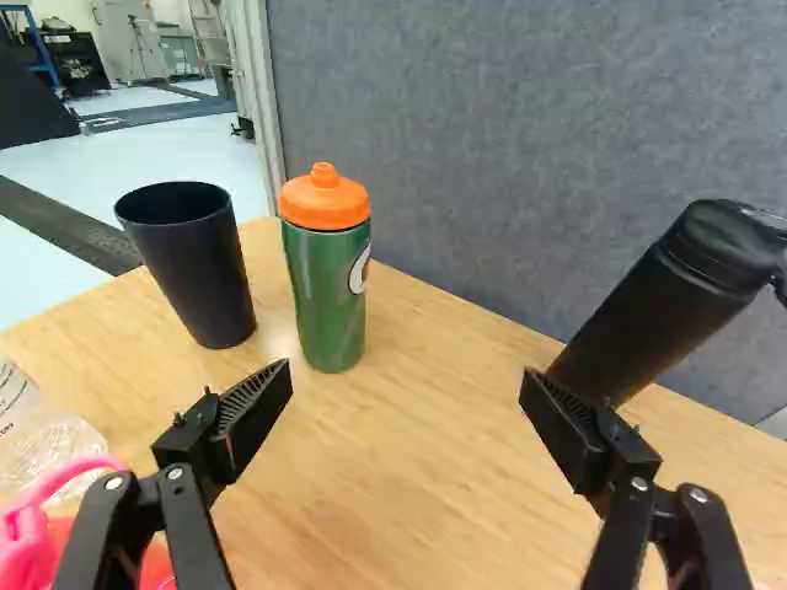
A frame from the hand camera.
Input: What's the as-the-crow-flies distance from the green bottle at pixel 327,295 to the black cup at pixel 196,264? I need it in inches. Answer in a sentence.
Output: As the crow flies, the green bottle at pixel 327,295 to the black cup at pixel 196,264 is 5in.
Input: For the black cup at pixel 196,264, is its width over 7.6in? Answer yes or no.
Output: No
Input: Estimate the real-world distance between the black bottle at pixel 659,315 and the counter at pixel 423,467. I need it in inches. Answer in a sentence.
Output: The distance of the black bottle at pixel 659,315 from the counter at pixel 423,467 is about 9in.
